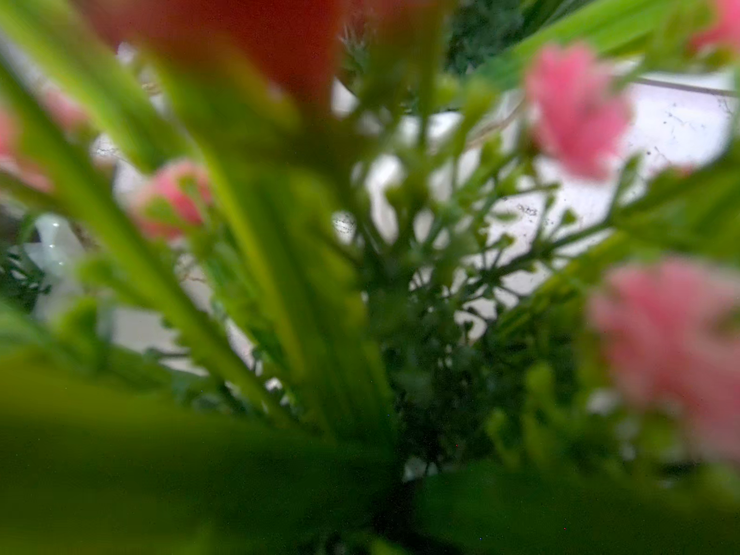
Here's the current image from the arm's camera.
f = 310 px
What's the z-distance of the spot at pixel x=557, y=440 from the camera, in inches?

Somewhere near 3.2 inches.

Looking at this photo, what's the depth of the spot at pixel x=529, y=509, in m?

It's about 0.054 meters away.

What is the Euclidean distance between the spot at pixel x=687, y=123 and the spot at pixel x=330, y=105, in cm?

Close to 23.2 centimeters.

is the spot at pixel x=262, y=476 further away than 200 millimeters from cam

nope

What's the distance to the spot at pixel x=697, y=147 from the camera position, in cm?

That's 16.3 centimeters.

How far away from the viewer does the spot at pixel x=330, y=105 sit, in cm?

The depth is 5.1 centimeters.

